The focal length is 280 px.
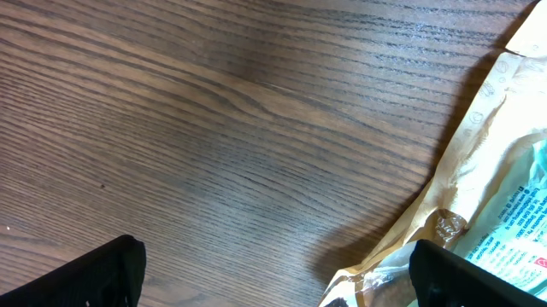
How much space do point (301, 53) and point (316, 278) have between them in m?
0.146

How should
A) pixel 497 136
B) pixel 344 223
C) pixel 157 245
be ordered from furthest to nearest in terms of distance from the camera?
pixel 157 245
pixel 344 223
pixel 497 136

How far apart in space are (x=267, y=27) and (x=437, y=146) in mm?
109

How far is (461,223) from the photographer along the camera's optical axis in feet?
0.450

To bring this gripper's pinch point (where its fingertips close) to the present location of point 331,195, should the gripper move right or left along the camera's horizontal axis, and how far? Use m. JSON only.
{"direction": "right", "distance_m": 0.035}

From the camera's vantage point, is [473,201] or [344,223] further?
[344,223]

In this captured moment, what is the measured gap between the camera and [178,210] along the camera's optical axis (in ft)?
0.606

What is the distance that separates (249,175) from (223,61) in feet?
0.218

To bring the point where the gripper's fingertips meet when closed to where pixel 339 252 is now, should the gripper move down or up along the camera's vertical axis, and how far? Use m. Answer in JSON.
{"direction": "down", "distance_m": 0.030}

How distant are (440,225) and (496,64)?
0.082 m

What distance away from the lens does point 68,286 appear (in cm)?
6.4

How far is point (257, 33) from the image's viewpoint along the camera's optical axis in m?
0.140

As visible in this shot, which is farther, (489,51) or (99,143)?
(99,143)

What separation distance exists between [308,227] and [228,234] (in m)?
0.054

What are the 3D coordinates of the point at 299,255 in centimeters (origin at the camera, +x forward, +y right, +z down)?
(18.5, 1.7, 6.7)

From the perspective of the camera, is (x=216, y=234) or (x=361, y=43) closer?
(x=361, y=43)

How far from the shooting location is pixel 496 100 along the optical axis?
0.427 ft

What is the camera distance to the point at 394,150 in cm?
15.2

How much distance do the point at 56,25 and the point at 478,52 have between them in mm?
219

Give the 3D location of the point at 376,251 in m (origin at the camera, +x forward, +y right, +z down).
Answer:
(0.173, 0.064, 0.061)

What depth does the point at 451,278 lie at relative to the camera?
74mm

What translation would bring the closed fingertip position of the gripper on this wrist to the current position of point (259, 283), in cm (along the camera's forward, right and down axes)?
(10.3, -1.0, 5.9)

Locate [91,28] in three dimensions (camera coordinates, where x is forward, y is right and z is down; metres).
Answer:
(0.150, -0.100, -0.069)

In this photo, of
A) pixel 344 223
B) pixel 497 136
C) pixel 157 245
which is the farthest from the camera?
pixel 157 245

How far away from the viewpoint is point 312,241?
0.590 ft

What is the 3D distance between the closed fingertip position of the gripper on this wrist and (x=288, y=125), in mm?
78

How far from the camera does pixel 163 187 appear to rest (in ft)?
0.590
